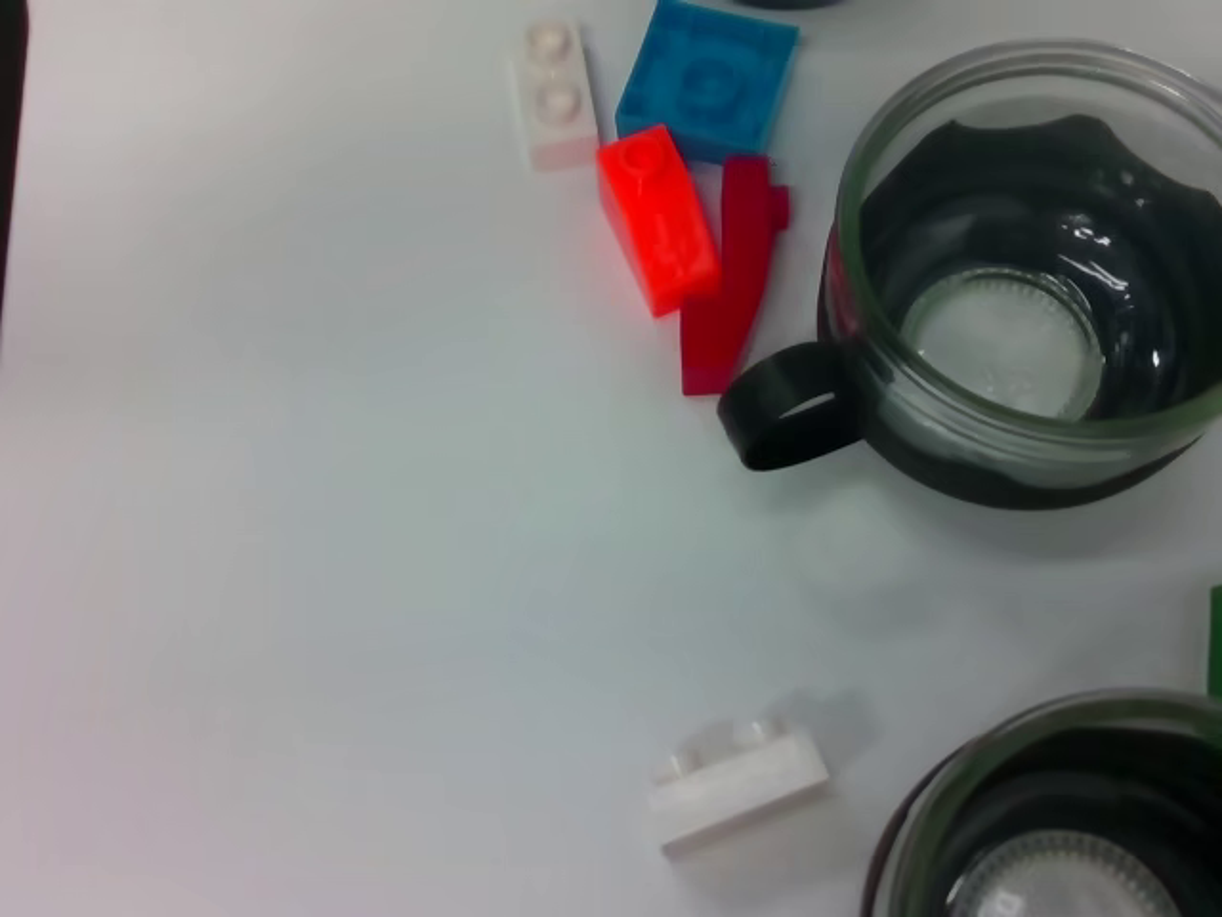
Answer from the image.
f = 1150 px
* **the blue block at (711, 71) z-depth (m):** 0.253
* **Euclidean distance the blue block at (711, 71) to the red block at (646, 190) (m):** 0.035
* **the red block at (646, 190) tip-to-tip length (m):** 0.037
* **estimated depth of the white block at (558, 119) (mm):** 256
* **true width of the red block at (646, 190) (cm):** 1.8
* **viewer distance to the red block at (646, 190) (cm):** 23.9
